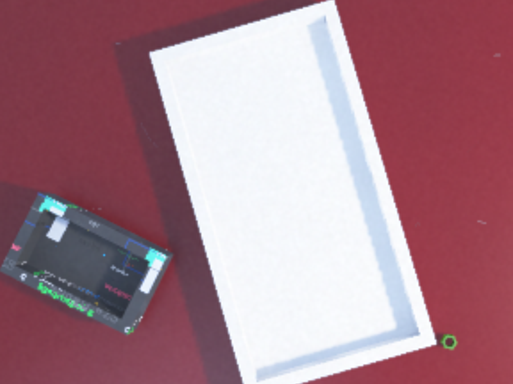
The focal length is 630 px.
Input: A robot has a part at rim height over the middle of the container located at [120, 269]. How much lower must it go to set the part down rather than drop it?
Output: around 1.9 cm
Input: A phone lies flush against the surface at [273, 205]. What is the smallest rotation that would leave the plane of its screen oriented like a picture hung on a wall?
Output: around 90°
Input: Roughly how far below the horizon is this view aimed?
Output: around 86°
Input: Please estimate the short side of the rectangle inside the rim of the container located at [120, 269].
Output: around 4.5 cm
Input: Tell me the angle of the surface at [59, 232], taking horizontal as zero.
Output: around 0°
